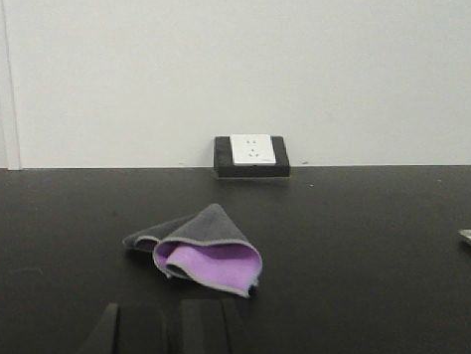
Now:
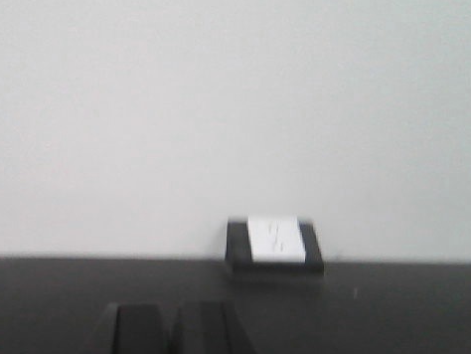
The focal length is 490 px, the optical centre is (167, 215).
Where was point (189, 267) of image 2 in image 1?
[184, 174]
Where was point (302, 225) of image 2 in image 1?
[274, 138]
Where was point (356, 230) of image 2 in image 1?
[319, 141]
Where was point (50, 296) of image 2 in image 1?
[77, 192]
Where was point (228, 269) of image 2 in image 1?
[214, 173]
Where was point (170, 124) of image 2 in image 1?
[166, 57]
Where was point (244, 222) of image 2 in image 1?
[228, 136]
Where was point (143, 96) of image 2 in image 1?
[143, 34]
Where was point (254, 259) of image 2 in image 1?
[235, 164]
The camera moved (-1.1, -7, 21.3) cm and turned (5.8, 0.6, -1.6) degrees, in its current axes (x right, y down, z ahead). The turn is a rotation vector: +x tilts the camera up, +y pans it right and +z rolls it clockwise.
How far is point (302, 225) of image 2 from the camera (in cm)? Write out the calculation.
In image 1: (274, 138)
Lens distortion: small
Corrected for the turn = (274, 138) rotated by (-5.8, -0.6, 1.6) degrees = (269, 191)
Disparity in y = 191 - 225 = -34 px
Pixels from centre = 191 - 215 = -24 px
Depth = (focal length * move down - pixels from centre * move ahead) / disparity = (490 * (-7) - (-24) * 21.3) / (-34) = (-3430 - (-511.2)) / (-34) = -2918.8 / (-34) = 85.8 cm
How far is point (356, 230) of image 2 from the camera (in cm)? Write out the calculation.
In image 1: (319, 141)
Lens distortion: small
Corrected for the turn = (319, 141) rotated by (-5.8, -0.6, 1.6) degrees = (313, 195)
Disparity in x = 313 - 356 = -43 px
Pixels from centre = 313 - 167 = 146 px
Depth = (focal length * move right - pixels from centre * move ahead) / disparity = (490 * (-1.1) - 146 * 21.3) / (-43) = (-539 - 3109.8) / (-43) = -3648.8 / (-43) = 84.9 cm
